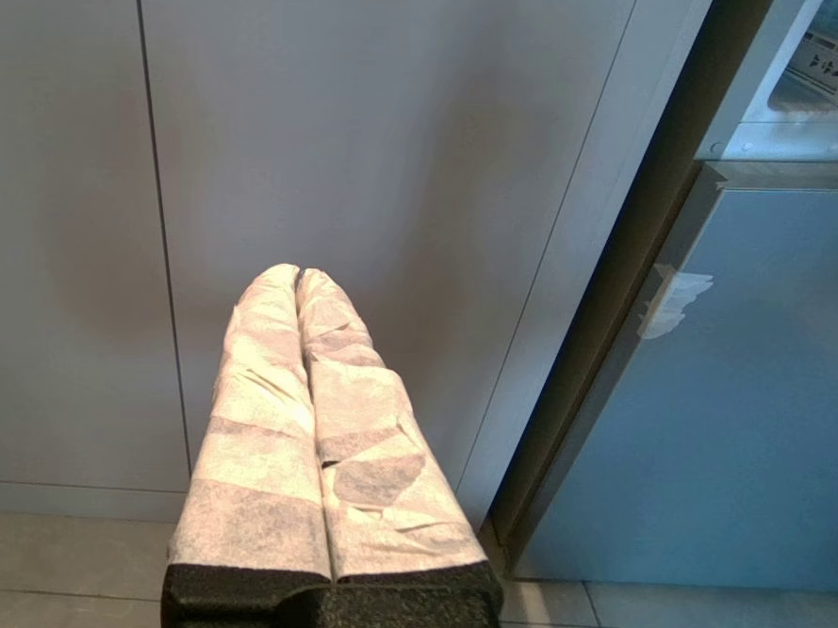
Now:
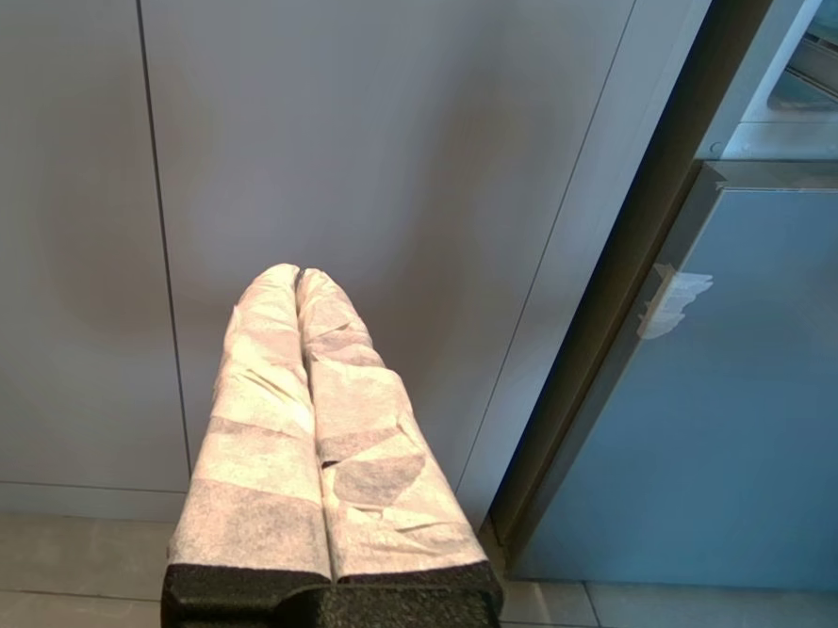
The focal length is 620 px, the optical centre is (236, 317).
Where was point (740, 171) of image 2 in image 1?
[740, 172]
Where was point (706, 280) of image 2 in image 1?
[706, 280]
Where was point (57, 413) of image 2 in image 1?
[57, 413]
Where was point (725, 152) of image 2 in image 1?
[725, 152]
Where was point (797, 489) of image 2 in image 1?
[798, 489]
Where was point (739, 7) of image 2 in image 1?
[739, 7]
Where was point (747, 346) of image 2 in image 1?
[748, 346]
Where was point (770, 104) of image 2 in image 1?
[771, 105]
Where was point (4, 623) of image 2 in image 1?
[4, 623]
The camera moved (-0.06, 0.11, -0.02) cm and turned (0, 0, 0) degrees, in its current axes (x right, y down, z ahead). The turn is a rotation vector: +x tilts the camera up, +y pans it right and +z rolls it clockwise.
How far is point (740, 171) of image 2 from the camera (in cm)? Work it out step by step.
Same point in image 1: (740, 172)
Lens distortion: too large to triangulate
Depth ~ 60.7 cm
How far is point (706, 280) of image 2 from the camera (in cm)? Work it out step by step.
Same point in image 1: (706, 280)
Lens distortion: too large to triangulate
Depth ~ 64.8 cm
